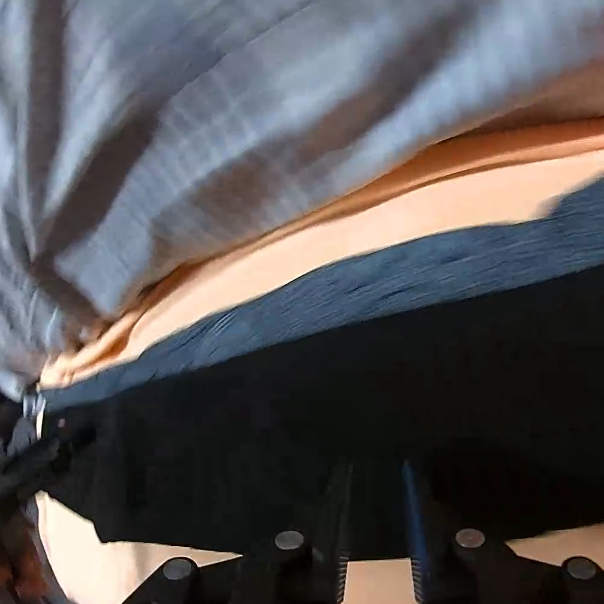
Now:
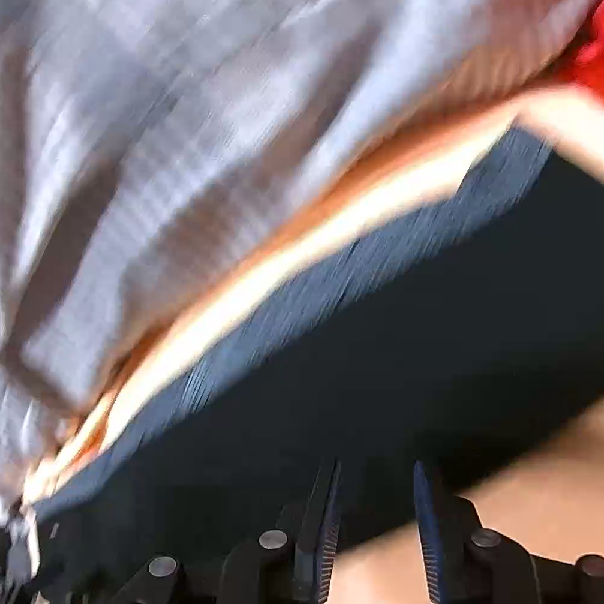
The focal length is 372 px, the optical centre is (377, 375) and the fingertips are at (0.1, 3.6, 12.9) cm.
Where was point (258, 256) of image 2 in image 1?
[298, 226]
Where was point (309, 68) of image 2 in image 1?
[380, 42]
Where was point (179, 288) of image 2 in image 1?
[212, 239]
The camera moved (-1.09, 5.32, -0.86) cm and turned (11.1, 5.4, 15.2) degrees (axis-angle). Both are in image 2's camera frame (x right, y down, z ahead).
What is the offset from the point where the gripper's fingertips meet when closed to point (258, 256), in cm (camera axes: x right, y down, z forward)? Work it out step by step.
In image 1: (298, 226)
Lens distortion: large, but it mostly cancels out here
Corrected for the turn = (298, 226) rotated by (-11.1, -5.4, -15.2) degrees = (239, 330)
Parallax in y = 330 - 256 = 74 px
Pixels from centre = 330 - 375 = -45 px
Depth = (focal length * move down - pixels from centre * move ahead) / parallax = (372 * 5.32 - (-45) * (-0.86)) / 74 = (1979.04 - 38.7) / 74 = 1940.34 / 74 = 26.2 cm
Right of the camera ~ -9.0 cm
Down from the camera ~ -9.0 cm
From the fingertips = (right, down, depth) - fingertips = (-9.0, -9.0, 26.2) - (0.1, 3.6, 12.9) = (-9.1, -12.6, 13.3) cm
Would the fingertips close on that exact spot? no
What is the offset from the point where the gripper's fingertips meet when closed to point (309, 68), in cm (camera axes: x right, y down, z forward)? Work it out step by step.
In image 1: (380, 42)
Lens distortion: too large to triangulate
Depth by eye ~ 16.1 cm
Right of the camera ~ -4.0 cm
Down from the camera ~ -18.2 cm
From the fingertips = (right, down, depth) - fingertips = (-4.0, -18.2, 16.1) - (0.1, 3.6, 12.9) = (-4.1, -21.8, 3.2) cm
Would the fingertips close on that exact spot? no
